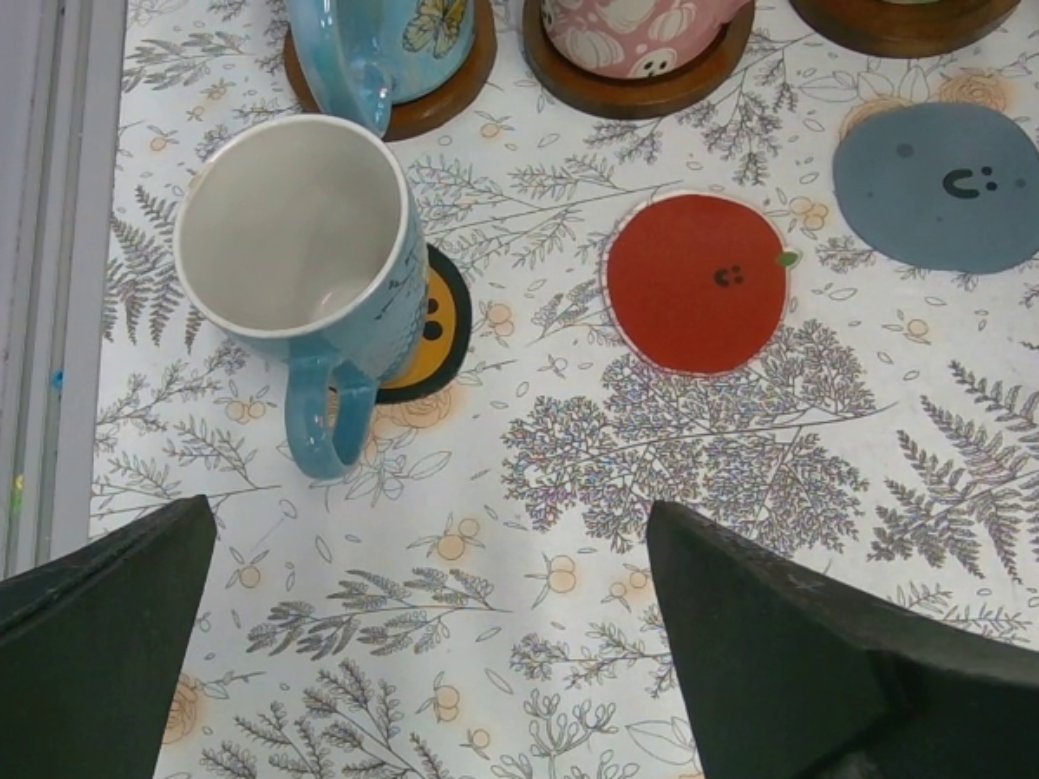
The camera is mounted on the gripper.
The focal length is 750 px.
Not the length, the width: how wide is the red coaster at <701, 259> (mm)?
around 78mm

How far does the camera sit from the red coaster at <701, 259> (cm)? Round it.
around 33cm

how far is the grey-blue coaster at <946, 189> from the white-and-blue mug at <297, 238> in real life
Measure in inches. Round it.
around 11in

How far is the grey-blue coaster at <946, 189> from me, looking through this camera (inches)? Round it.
around 13in

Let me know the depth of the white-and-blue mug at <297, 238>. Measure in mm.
around 310mm

